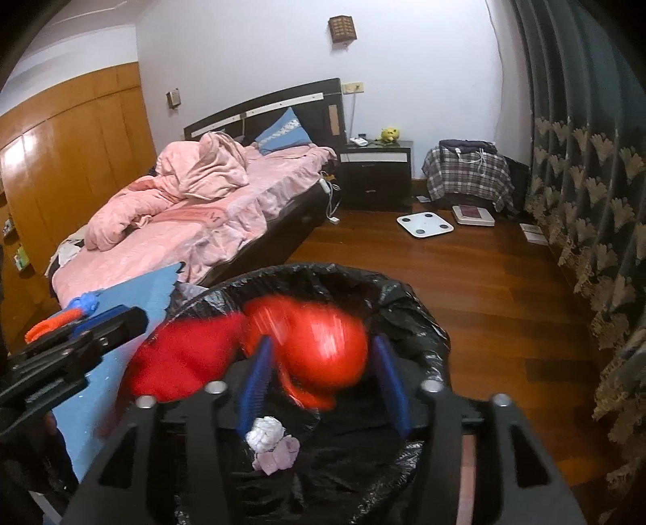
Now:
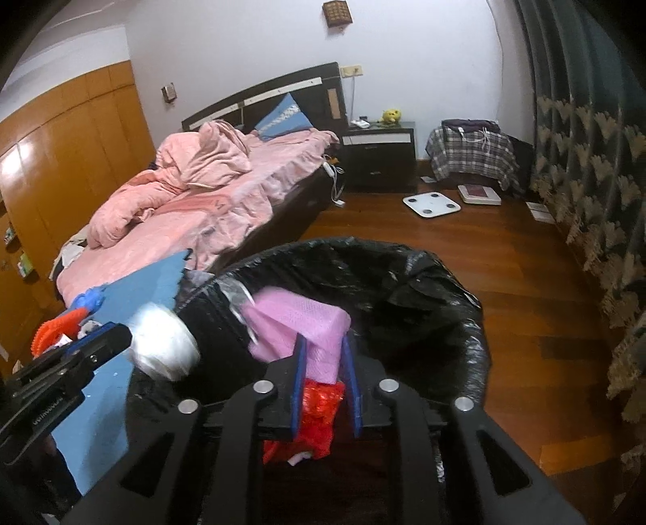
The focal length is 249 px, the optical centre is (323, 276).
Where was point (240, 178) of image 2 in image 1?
[236, 192]
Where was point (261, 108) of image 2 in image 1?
[262, 120]
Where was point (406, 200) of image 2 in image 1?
[400, 219]
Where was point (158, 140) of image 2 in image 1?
[160, 145]
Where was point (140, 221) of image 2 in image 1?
[137, 227]
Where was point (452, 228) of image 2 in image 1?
[445, 249]
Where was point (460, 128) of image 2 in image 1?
[457, 149]
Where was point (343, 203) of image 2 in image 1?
[338, 220]
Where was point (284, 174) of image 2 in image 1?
[280, 189]
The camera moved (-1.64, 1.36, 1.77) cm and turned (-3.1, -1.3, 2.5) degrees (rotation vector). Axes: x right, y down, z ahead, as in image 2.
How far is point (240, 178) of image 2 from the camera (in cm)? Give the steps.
Match in image 1: (236, 192)
Lens distortion: too large to triangulate
Estimated depth ≈ 104.9 cm
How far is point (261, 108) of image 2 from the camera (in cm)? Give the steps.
Match in image 1: (262, 120)
Lens distortion: too large to triangulate
Estimated depth ≈ 181.1 cm
